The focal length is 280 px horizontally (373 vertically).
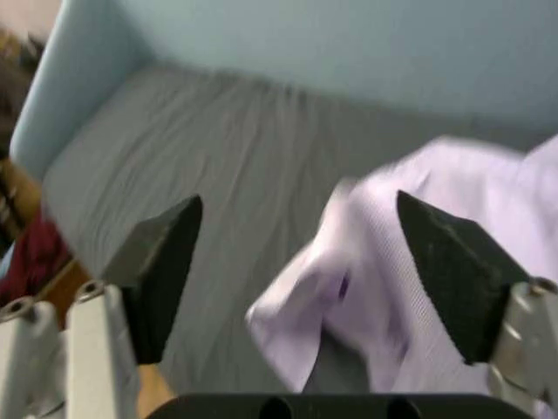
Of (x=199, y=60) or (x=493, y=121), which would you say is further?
(x=199, y=60)

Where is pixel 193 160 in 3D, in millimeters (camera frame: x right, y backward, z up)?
(-198, -680, 93)

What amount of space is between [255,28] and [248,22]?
0.084ft

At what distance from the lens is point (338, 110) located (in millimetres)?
629

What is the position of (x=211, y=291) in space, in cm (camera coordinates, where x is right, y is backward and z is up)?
(-10.8, -47.1, -9.9)

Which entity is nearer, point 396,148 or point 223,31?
point 396,148

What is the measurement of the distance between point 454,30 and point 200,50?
0.737 m

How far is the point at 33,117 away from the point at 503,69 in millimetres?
1292

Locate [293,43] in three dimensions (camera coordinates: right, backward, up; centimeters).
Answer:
(4.1, -69.0, 30.8)

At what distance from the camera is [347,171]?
514 mm

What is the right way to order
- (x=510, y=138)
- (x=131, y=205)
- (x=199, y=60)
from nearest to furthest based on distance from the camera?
(x=510, y=138) < (x=131, y=205) < (x=199, y=60)

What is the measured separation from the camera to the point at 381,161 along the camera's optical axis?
1.655 feet

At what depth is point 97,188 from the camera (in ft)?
2.470

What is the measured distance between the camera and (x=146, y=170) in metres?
0.714

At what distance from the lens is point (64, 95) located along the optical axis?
100.5 cm

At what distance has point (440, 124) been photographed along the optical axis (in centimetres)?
52.2

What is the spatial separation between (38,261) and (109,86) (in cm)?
58.1

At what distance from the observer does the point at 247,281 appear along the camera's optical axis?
45.9 cm

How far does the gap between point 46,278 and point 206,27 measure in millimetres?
930

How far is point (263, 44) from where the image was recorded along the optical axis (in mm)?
751

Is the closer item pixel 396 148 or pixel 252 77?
pixel 396 148

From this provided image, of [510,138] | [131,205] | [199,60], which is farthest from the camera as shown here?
[199,60]

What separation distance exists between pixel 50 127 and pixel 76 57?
0.211m
